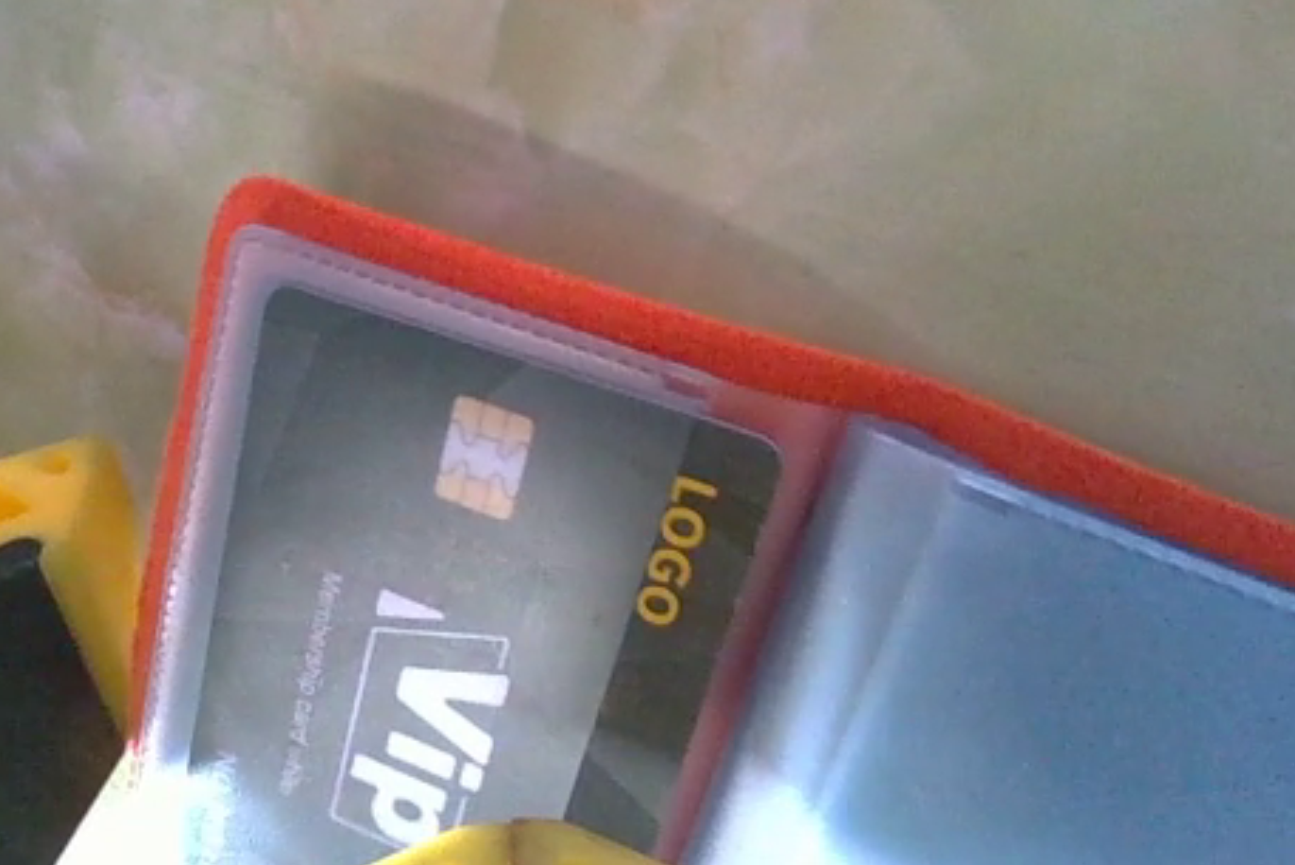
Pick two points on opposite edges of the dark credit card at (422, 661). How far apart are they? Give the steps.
Actual size ~ 5.0 cm
Edges: (215, 595), (685, 745)
Size in pixels = sqrt((685 - 215)**2 + (745 - 595)**2) = 493 px
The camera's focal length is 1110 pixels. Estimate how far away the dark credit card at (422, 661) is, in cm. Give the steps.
Distance from the camera = focal length * actual size / size in pixels = 1110 * 5.0 / 493 = 11.3 cm
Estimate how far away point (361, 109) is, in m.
0.134
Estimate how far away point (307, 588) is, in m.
0.111
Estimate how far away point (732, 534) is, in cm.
9.5
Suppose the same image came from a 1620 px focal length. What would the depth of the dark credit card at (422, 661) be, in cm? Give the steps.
Distance from the camera = focal length * actual size / size in pixels = 1620 * 5.0 / 493 = 16.4 cm
